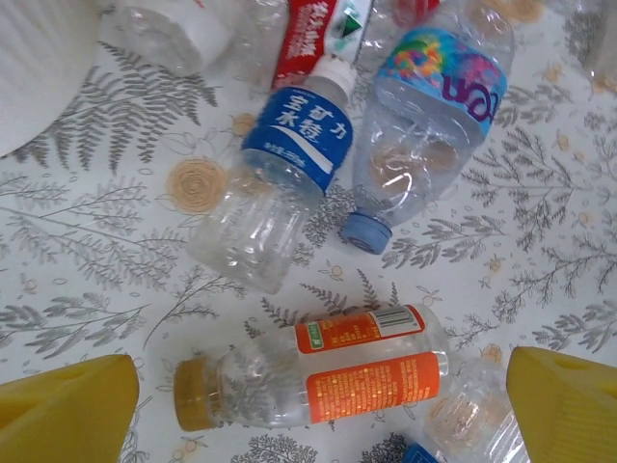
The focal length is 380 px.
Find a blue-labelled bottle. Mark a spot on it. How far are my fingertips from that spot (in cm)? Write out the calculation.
Where the fingertips would meet: at (318, 369), depth ≈ 9.4 cm
Blue-labelled bottle: at (294, 149), depth ≈ 21.5 cm
Ahead = object depth - fingertip depth = 21.5 - 9.4 = 12.1 cm
Right of the fingertips ≈ -1.2 cm
Down from the fingertips ≈ -8.1 cm
Distance = sqrt(ahead^2 + right^2 + down^2) = sqrt(12.1^2 + (-1.2)^2 + (-8.1)^2) = 14.6 cm
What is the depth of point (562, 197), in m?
0.315
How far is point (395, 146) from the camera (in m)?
0.247
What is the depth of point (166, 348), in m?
0.246
